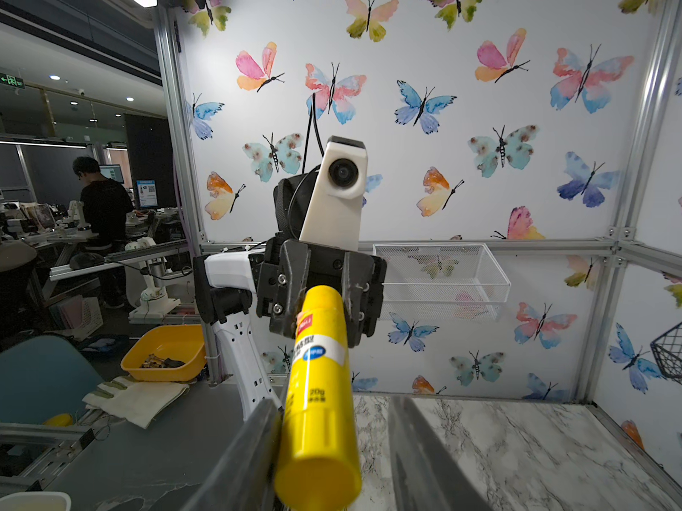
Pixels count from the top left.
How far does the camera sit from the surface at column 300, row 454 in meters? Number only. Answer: 0.075
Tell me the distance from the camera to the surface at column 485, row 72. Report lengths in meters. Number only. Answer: 0.664
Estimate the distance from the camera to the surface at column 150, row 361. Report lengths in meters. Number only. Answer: 0.868
